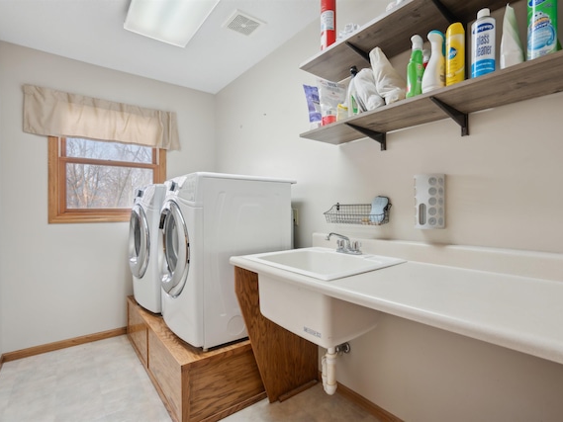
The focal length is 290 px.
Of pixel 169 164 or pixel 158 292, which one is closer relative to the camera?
pixel 158 292

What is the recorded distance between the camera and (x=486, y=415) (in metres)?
1.21

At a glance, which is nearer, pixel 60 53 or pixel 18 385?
pixel 18 385

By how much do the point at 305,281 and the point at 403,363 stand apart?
890 millimetres

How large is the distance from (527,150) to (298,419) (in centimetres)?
178

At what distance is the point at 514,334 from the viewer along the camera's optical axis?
2.03ft

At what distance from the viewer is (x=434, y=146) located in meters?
1.42

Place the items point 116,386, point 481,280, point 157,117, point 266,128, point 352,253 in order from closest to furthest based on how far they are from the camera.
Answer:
point 481,280 → point 352,253 → point 116,386 → point 266,128 → point 157,117

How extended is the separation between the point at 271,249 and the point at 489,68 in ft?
4.87

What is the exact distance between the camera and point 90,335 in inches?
110

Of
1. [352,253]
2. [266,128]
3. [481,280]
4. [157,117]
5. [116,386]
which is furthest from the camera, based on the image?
[157,117]

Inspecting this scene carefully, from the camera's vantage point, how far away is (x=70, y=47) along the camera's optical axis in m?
2.55

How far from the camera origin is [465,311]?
29.2 inches

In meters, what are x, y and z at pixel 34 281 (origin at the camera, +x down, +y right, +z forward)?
(0.60, -2.13, 2.58)

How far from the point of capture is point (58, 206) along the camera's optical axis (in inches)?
106

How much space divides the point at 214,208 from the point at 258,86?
155 centimetres

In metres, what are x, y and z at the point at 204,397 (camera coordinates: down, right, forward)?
(1.05, -0.43, 1.66)

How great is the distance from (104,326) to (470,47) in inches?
138

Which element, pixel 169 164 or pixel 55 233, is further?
pixel 169 164

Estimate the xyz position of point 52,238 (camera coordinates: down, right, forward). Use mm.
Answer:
(246, -2025, 2655)

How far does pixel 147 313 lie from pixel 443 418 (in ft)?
6.96

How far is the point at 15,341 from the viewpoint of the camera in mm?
2502

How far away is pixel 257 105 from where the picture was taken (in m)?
2.75
